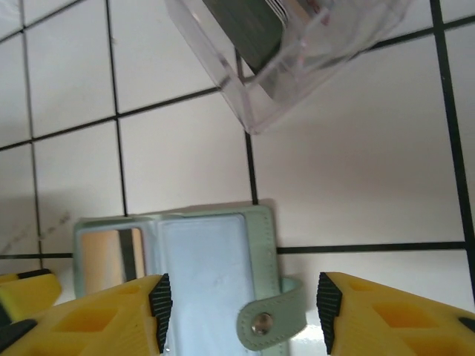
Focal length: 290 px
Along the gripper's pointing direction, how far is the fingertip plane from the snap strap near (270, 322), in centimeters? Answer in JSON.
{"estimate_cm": 2.2}
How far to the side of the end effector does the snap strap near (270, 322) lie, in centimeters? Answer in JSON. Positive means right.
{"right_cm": 1.3}
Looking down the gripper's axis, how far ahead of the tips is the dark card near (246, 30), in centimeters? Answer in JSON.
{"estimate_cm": 12.1}
